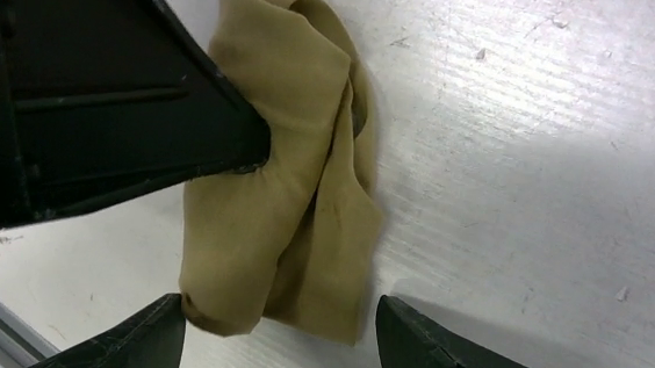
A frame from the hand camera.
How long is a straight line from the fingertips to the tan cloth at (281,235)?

2.1 cm

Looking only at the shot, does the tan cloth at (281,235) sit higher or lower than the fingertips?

higher

